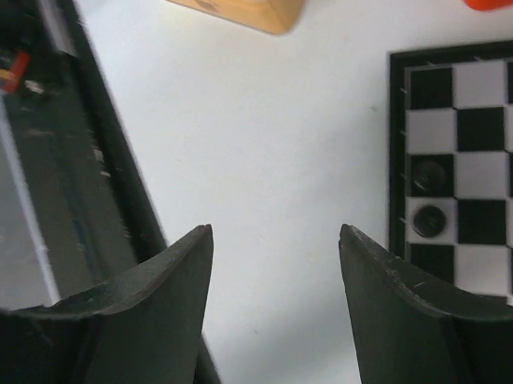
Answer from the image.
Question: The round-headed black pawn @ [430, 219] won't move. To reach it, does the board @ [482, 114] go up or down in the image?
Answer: down

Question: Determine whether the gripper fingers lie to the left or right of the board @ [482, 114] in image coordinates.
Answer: left

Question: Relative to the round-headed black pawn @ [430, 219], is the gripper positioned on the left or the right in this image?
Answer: left

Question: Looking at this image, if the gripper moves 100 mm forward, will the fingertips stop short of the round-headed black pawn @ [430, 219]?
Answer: no

